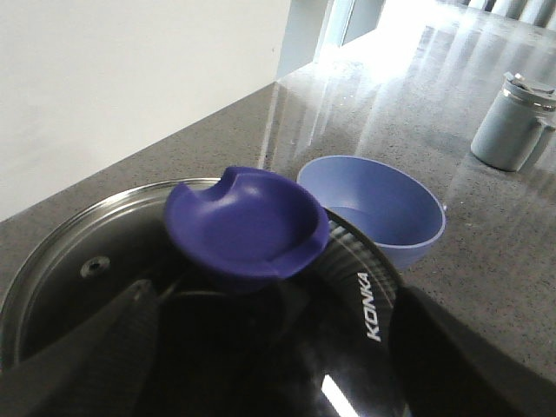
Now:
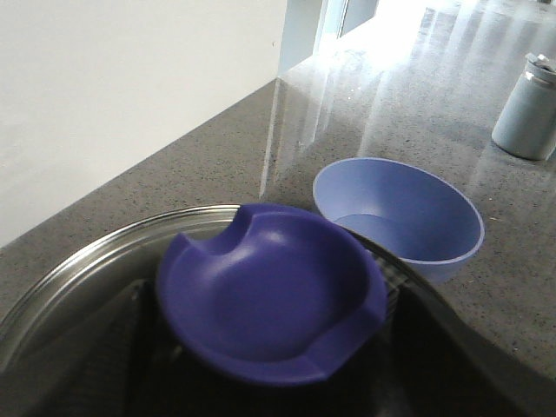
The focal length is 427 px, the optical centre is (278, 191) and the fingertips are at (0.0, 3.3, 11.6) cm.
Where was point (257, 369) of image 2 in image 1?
[231, 266]
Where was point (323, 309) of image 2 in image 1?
[284, 240]
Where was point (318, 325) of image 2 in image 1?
[279, 249]
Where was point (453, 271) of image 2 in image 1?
[415, 257]
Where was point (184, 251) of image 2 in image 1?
[184, 194]
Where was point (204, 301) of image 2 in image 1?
[197, 228]
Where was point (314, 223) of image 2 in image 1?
[283, 183]
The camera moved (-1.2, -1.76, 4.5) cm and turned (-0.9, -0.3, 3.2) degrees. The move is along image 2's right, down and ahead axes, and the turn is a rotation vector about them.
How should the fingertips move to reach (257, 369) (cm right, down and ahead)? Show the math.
Same point in image 1: (231, 266)
Lens distortion: small
Corrected for the turn = (231, 266) rotated by (0.9, 0.3, -3.2) degrees = (237, 262)
Shift in y = 262 - 369 = -107 px
Pixels from centre = 262 - 191 = 71 px
Depth = (focal length * move down - pixels from centre * move ahead) / shift = (427 * (-1.76) - 71 * 4.5) / (-107) = (-751.52 - 319.5) / (-107) = -1071.02 / (-107) = 10.0 cm
Right of the camera = (x - centre x) * depth / focal length = (257 - 278) * 10.0 / 427 = -0.5 cm
Down from the camera = (y - centre y) * depth / focal length = (369 - 191) * 10.0 / 427 = 4.2 cm
Offset = (right, down, depth) - fingertips = (-0.5, 4.2, 10.0) - (0.0, 3.3, 11.6) = (-0.5, 0.9, -1.6) cm
Would closing now pinch that exact spot? yes
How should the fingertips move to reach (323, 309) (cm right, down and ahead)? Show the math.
Same point in image 1: (284, 240)
Lens distortion: small
Corrected for the turn = (284, 240) rotated by (0.9, 0.3, -3.2) degrees = (289, 233)
Shift in y = 233 - 309 = -76 px
Pixels from centre = 233 - 191 = 42 px
Depth = (focal length * move down - pixels from centre * move ahead) / shift = (427 * (-1.76) - 42 * 4.5) / (-76) = (-751.52 - 189) / (-76) = -940.52 / (-76) = 12.4 cm
Right of the camera = (x - centre x) * depth / focal length = (323 - 278) * 12.4 / 427 = 1.3 cm
Down from the camera = (y - centre y) * depth / focal length = (309 - 191) * 12.4 / 427 = 3.4 cm
Offset = (right, down, depth) - fingertips = (1.3, 3.4, 12.4) - (0.0, 3.3, 11.6) = (1.3, 0.1, 0.8) cm
Would closing now pinch that exact spot? maybe
